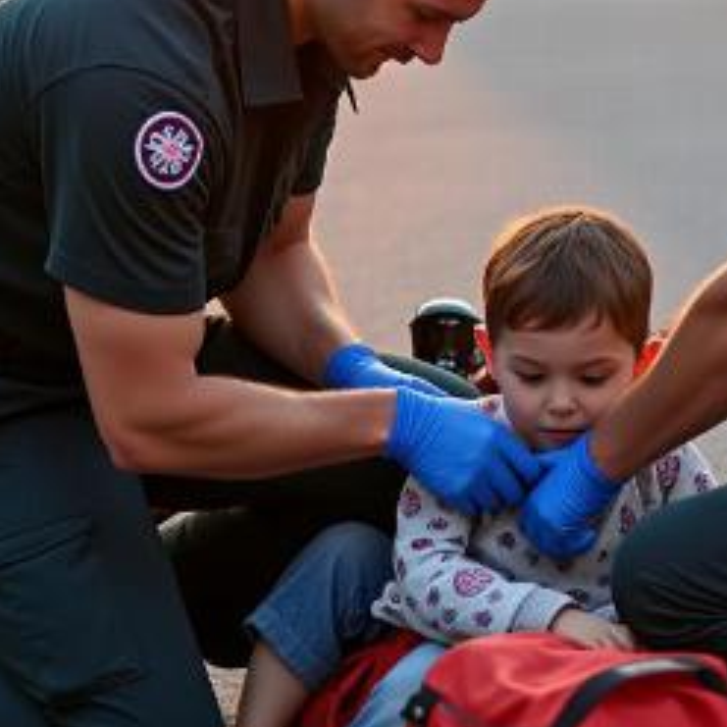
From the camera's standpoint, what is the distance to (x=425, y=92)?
1225 centimetres

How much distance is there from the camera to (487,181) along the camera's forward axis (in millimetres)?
9861

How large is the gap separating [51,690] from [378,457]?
666mm

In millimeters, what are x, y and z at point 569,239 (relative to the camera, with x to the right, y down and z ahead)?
(285, -170, 4536)

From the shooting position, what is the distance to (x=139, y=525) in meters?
4.73

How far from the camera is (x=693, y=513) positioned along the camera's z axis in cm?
443

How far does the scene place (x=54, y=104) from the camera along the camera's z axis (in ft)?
14.4

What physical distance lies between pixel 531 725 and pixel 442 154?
6630 mm

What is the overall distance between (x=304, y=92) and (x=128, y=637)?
79 cm

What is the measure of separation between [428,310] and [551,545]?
3.45 feet

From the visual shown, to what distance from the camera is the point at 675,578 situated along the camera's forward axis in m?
4.40

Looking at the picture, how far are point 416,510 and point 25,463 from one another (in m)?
0.56

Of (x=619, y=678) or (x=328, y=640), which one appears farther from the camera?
(x=328, y=640)

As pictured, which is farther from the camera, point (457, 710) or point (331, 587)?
point (331, 587)

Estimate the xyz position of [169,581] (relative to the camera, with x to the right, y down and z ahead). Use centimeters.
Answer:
(-28, 31, 472)

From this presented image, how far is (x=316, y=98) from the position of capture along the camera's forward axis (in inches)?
184

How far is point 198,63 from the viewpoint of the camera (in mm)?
4383

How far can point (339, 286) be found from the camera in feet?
27.3

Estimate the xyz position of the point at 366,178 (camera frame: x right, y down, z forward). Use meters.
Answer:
(0.01, -0.57, 10.16)

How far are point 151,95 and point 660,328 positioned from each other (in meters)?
3.41
